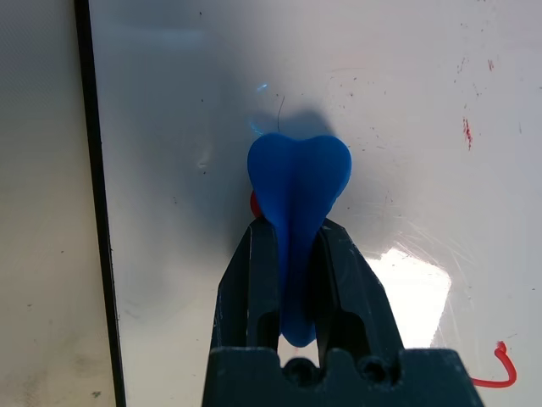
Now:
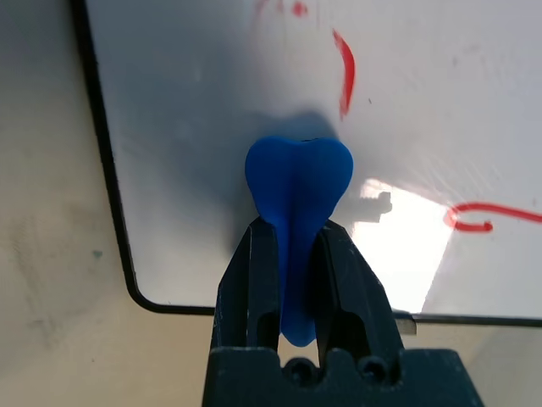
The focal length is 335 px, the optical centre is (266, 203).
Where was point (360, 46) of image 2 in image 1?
hidden
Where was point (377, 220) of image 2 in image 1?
hidden
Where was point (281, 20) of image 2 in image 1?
hidden
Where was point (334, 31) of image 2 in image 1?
hidden
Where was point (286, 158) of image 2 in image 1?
moved
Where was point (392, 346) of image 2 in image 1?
on the gripper
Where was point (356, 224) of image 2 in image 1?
hidden
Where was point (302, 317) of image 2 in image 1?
moved
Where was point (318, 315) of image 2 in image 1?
on the gripper
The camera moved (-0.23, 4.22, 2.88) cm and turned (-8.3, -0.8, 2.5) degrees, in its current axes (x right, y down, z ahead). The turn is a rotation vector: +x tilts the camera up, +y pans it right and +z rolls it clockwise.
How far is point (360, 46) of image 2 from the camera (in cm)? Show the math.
In image 1: hidden, so can't triangulate
Estimated depth: about 10.8 cm
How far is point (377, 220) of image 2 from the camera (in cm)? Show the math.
In image 1: hidden, so can't triangulate
Estimated depth: about 13.5 cm
